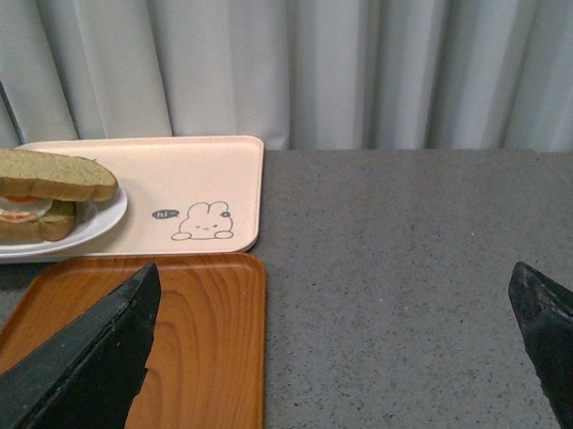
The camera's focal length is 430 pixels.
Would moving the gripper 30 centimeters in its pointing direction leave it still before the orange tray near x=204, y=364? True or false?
false
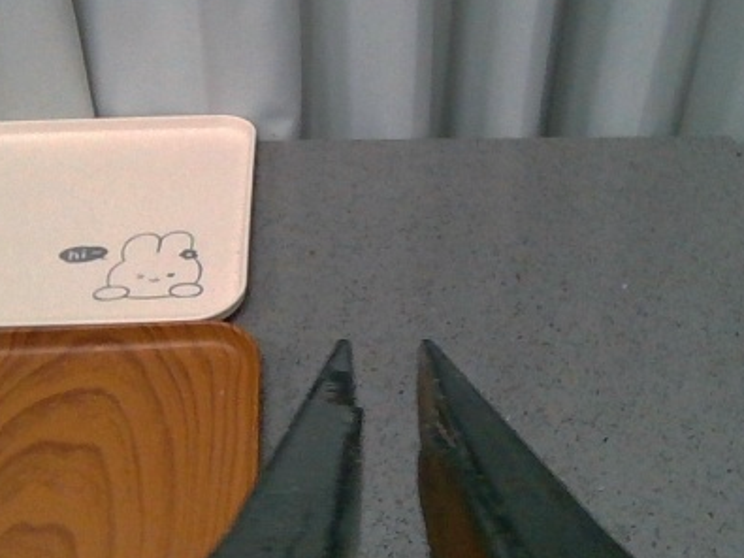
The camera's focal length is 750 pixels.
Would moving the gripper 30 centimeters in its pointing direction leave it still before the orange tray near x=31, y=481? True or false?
false
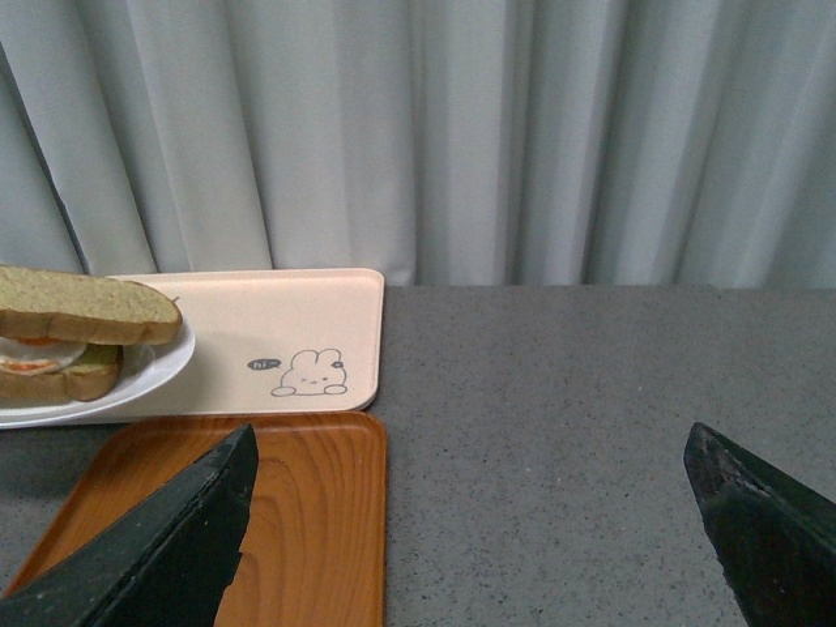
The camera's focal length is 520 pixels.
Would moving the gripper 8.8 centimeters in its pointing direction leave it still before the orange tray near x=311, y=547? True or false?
true
